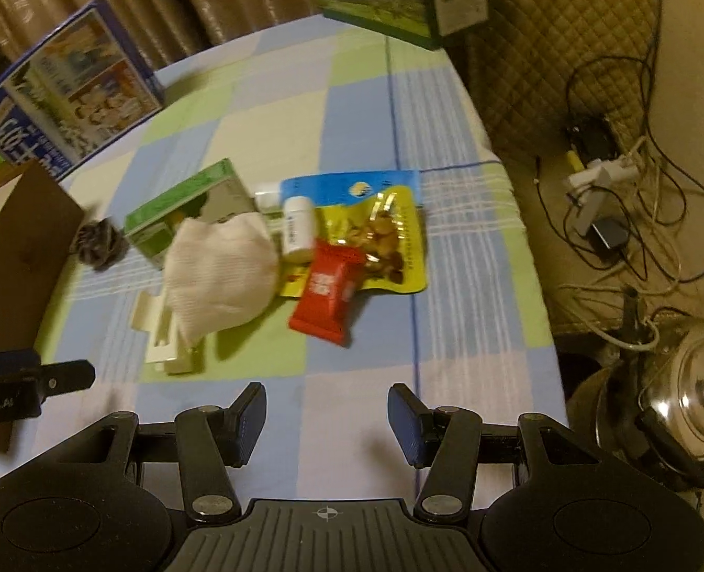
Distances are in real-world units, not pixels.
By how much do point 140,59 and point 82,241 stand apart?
305 millimetres

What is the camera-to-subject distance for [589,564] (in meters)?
0.04

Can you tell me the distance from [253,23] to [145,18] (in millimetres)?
450

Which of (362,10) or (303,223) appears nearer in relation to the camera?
(303,223)

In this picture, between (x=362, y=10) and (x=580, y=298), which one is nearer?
(x=362, y=10)

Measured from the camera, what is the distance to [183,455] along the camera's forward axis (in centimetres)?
6.9

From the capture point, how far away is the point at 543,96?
0.59m

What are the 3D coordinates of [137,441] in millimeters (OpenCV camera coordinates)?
(-48, 35, 75)

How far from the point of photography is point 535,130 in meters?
0.65

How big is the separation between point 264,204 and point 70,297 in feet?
0.83

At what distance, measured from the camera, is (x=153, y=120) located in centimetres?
49.6

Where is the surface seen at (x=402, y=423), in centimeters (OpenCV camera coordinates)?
(1.5, 3.9, 10.8)

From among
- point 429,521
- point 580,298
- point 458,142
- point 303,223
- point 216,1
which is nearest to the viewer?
point 429,521

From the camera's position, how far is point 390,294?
0.868 ft

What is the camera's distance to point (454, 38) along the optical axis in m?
0.41

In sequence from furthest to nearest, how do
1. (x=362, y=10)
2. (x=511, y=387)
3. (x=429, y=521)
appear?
(x=362, y=10) → (x=511, y=387) → (x=429, y=521)

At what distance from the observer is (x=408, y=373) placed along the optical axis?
0.766 ft

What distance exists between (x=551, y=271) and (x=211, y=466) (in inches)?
23.82

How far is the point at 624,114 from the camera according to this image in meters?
0.57

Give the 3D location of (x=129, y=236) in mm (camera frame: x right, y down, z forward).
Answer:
(-188, -43, 293)

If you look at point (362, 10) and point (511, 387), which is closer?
point (511, 387)

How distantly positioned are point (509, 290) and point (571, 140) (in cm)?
56.3

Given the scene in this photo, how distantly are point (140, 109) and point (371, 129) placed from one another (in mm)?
375
